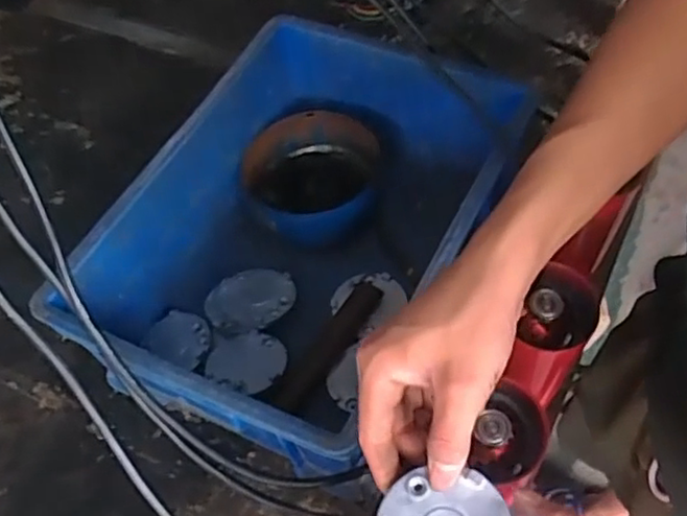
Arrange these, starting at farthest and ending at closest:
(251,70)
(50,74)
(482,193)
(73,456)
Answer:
(50,74) → (251,70) → (73,456) → (482,193)

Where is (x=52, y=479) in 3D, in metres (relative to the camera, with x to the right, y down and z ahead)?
(-0.266, 0.205, 0.629)

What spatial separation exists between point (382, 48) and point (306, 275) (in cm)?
24.1

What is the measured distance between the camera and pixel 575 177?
1.232ft

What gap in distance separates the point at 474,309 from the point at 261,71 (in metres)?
0.452

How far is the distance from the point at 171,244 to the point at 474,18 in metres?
0.550

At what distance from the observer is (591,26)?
934 millimetres

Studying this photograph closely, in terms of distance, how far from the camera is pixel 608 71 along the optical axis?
0.386 meters

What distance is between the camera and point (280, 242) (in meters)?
0.736

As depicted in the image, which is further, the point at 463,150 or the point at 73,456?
the point at 463,150

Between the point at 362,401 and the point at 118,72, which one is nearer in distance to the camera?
the point at 362,401

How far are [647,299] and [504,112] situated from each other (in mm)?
214

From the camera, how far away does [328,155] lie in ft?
2.686

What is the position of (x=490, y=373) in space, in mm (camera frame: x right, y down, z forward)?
(77, 60, 344)

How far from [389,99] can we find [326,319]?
251 mm

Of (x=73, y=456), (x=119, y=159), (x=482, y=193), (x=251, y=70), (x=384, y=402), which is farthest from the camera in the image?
(x=119, y=159)

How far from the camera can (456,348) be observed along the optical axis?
345mm

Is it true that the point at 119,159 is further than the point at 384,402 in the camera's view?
Yes

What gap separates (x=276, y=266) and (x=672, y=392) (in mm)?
403

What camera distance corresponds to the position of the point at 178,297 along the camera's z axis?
70.8 cm

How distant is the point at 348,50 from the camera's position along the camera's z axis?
2.368 feet

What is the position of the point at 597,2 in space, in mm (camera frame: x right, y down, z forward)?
(361, -359, 969)

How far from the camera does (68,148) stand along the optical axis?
2.913 feet
